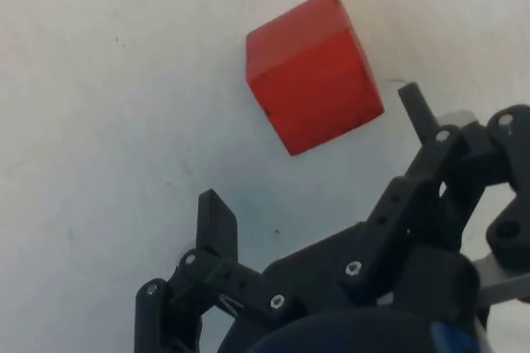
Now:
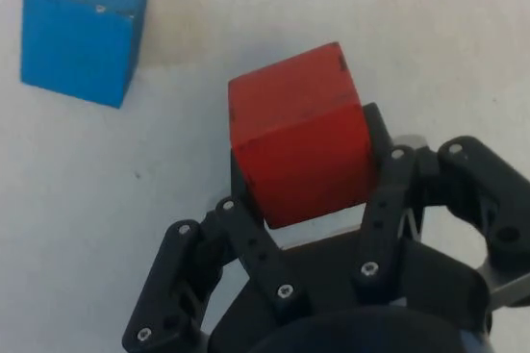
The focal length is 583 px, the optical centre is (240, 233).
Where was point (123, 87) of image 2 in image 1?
out of view
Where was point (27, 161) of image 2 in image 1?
out of view
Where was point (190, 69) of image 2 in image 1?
out of view
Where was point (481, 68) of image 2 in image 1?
out of view
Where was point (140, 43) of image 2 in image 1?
out of view
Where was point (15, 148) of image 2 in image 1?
out of view
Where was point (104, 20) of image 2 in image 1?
out of view
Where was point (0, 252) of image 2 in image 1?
out of view
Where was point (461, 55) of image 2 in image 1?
out of view
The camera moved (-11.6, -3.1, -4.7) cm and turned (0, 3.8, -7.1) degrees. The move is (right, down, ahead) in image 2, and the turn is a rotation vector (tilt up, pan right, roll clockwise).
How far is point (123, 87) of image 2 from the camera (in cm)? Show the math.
Same point in image 1: out of view, so can't triangulate
Depth by eye ≈ 29.2 cm
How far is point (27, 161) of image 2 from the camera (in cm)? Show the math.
Same point in image 1: out of view, so can't triangulate
Depth by eye ≈ 38.4 cm
